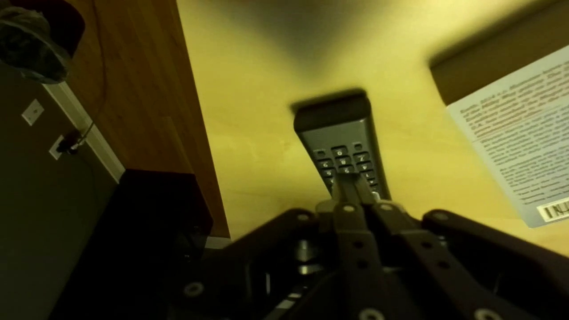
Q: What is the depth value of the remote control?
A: Approximately 21.1 centimeters
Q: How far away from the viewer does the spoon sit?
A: Not in frame
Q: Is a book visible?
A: Yes
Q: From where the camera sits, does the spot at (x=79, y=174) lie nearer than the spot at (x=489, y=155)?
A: No
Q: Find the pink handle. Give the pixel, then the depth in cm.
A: Not in this picture
